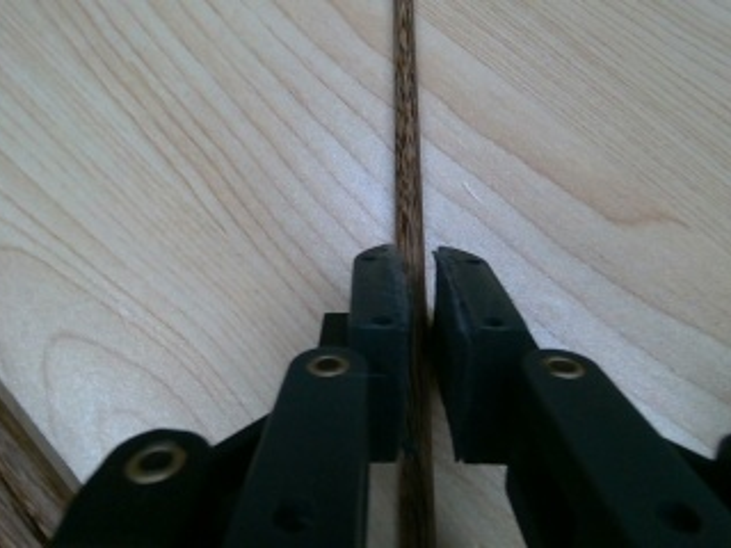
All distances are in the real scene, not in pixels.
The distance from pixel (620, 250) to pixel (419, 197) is 0.051 meters.
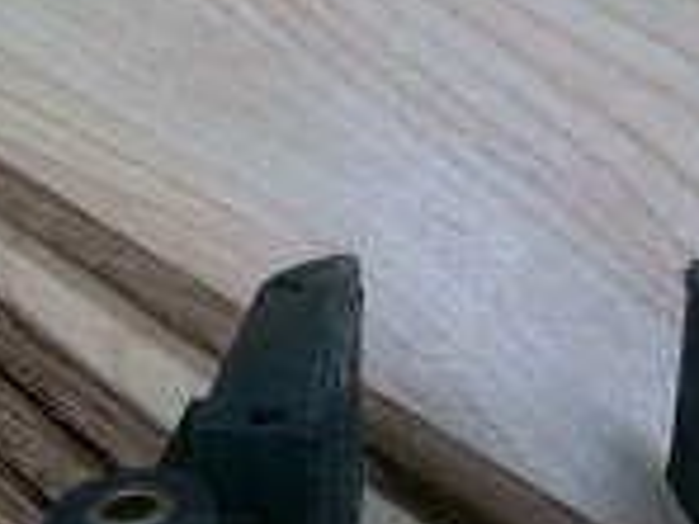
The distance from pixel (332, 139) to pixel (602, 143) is 0.036 meters.
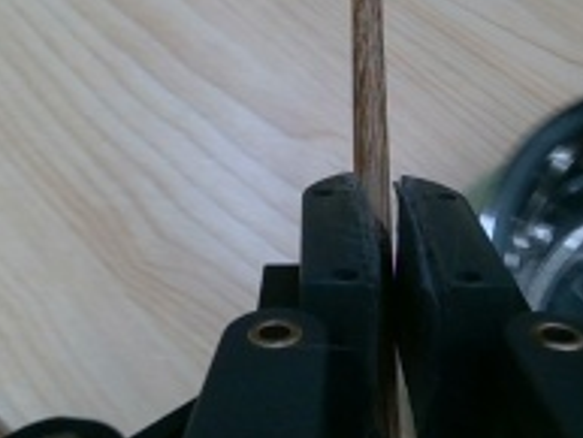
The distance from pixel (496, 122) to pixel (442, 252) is 0.157 meters.
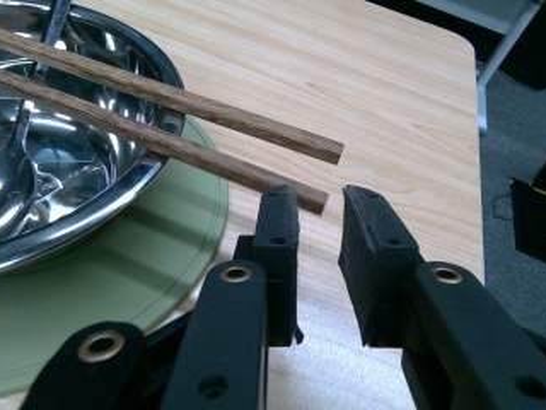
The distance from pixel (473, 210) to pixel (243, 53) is 0.181 meters.
